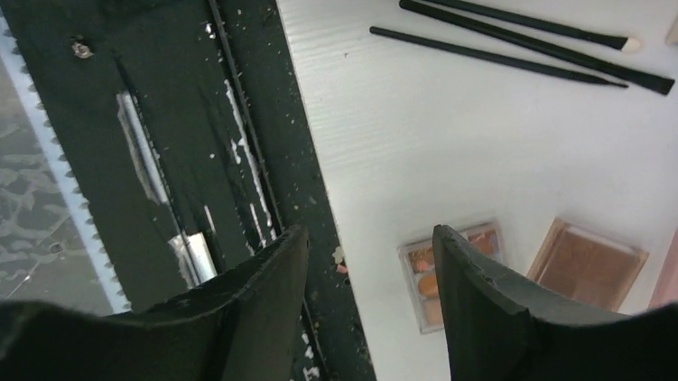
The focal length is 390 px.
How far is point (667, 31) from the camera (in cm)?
23.7
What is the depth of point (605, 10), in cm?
23.4
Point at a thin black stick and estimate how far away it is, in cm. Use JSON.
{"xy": [658, 83], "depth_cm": 24.3}
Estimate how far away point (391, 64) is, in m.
0.240
